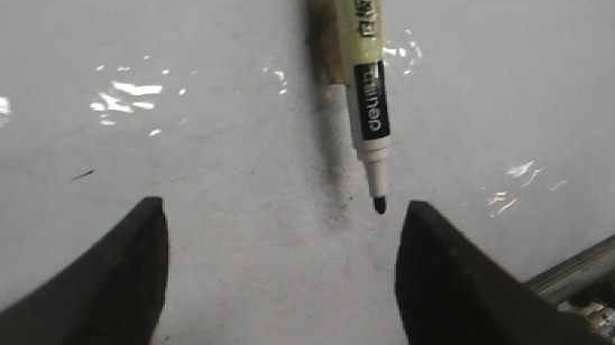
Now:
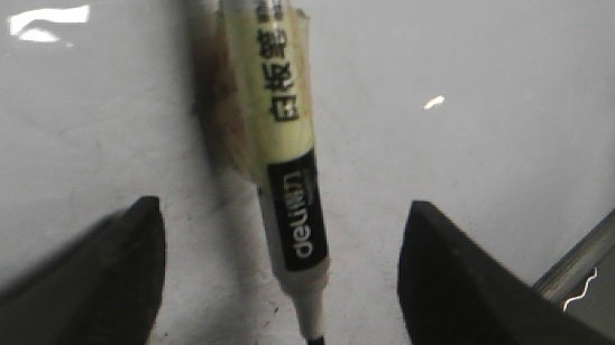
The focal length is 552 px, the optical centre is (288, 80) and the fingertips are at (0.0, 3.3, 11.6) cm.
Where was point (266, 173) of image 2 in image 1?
[353, 71]
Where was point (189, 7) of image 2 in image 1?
out of view
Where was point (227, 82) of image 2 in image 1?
[330, 17]
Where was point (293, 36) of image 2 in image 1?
out of view
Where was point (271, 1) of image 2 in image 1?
out of view
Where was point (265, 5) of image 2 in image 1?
out of view
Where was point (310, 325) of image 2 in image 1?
[376, 186]
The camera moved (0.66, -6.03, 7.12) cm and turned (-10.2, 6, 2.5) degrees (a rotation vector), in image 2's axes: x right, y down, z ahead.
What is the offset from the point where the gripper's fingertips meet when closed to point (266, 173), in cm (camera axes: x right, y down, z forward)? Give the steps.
In image 1: (353, 71)
Lens distortion: small
With the camera's turn undone = (353, 71) rotated by (10.2, -6, -2.5) degrees = (293, -30)
Parallax in y = -30 - 173 = -203 px
Pixels from centre = -30 - 80 = -110 px
Depth = (focal length * move down - pixels from centre * move ahead) / parallax = (552 * (-6.03) - (-110) * 7.12) / (-203) = (-3328.56 - (-783.2)) / (-203) = -2545.36 / (-203) = 12.5 cm
Right of the camera = (x - centre x) * depth / focal length = (266 - 288) * 12.5 / 552 = -0.5 cm
Down from the camera = (y - centre y) * depth / focal length = (173 - 80) * 12.5 / 552 = 2.1 cm
Offset = (right, down, depth) - fingertips = (-0.5, 2.1, 12.5) - (0.0, 3.3, 11.6) = (-0.5, -1.2, 0.9) cm
Would the fingertips close on that exact spot? maybe
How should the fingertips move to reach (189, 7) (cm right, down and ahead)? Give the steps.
In image 1: out of view, so can't triangulate
Depth ~ 13.1 cm
Right of the camera = (x - centre x) * depth / focal length = (189 - 288) * 13.1 / 552 = -2.3 cm
Down from the camera = (y - centre y) * depth / focal length = (7 - 80) * 13.1 / 552 = -1.7 cm
Offset = (right, down, depth) - fingertips = (-2.3, -1.7, 13.1) - (0.0, 3.3, 11.6) = (-2.3, -5.0, 1.5) cm
Would the fingertips close on that exact spot? no
